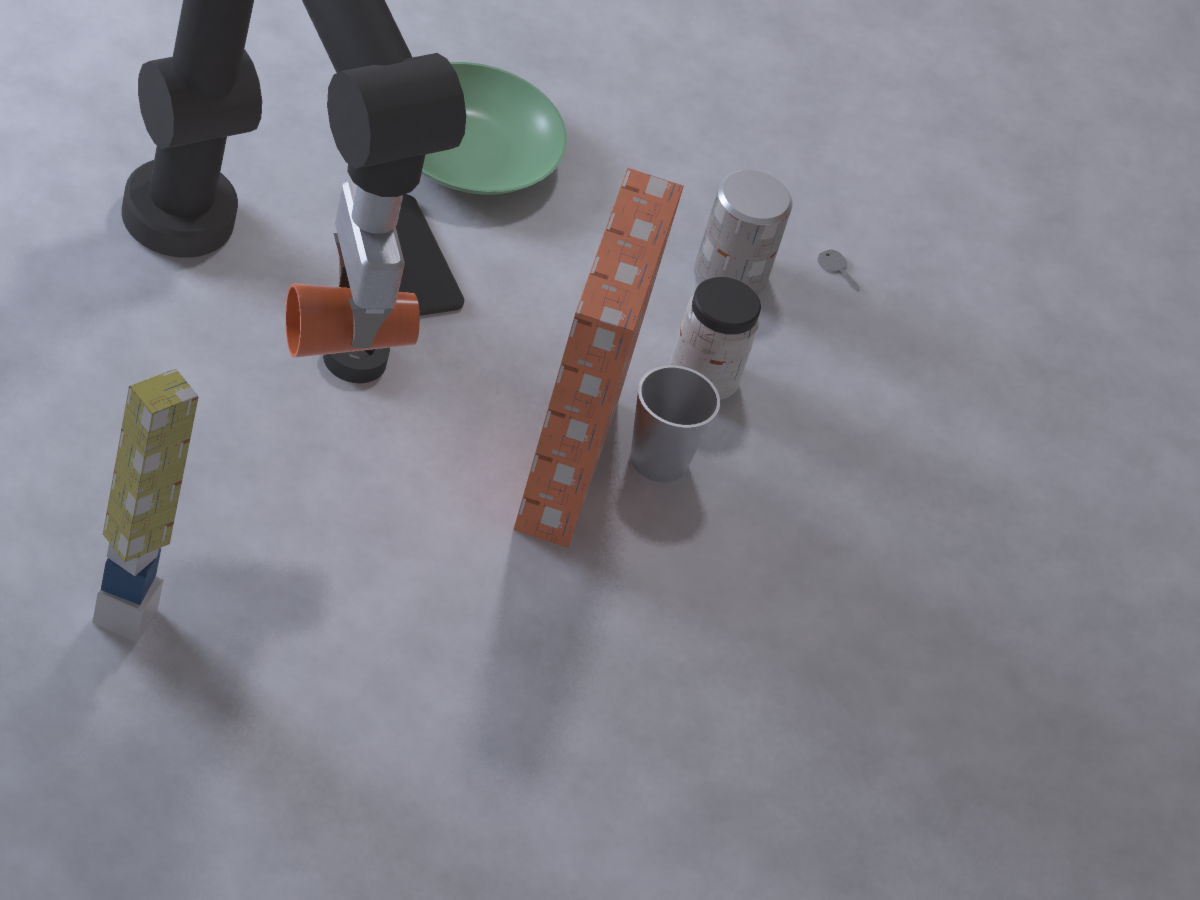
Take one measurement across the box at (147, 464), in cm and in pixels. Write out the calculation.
Physical span ≈ 5.7 cm
Edge pixels: (116, 459), (183, 471)
Span in pixels = sqrt((183 - 116)^2 + (471 - 459)^2) = 68 px
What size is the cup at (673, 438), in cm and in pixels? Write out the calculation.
Physical span ≈ 10.8 cm
Edge pixels: (668, 481), (682, 366)
Span in pixels = sqrt((682 - 668)^2 + (481 - 366)^2) = 116 px
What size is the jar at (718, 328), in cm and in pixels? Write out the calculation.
Physical span ≈ 9.5 cm
Edge pixels: (703, 374), (735, 279)
Span in pixels = sqrt((735 - 703)^2 + (374 - 279)^2) = 100 px
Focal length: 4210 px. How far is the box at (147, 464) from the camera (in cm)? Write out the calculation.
Depth = focal length * physical span / span in pixels = 4210 * 5.7 / 68 = 352.9 cm
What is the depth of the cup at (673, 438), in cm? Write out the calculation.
Depth = focal length * physical span / span in pixels = 4210 * 10.8 / 116 = 392.0 cm
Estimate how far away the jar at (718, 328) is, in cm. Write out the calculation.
Depth = focal length * physical span / span in pixels = 4210 * 9.5 / 100 = 399.9 cm
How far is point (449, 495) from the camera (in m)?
3.87
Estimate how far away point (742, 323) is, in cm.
394.0
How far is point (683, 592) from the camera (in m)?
3.85
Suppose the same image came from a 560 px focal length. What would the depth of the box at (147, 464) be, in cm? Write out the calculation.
Depth = focal length * physical span / span in pixels = 560 * 5.7 / 68 = 46.9 cm
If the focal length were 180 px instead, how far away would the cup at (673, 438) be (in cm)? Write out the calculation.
Depth = focal length * physical span / span in pixels = 180 * 10.8 / 116 = 16.8 cm
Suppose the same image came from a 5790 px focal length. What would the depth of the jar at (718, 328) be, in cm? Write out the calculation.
Depth = focal length * physical span / span in pixels = 5790 * 9.5 / 100 = 550.0 cm
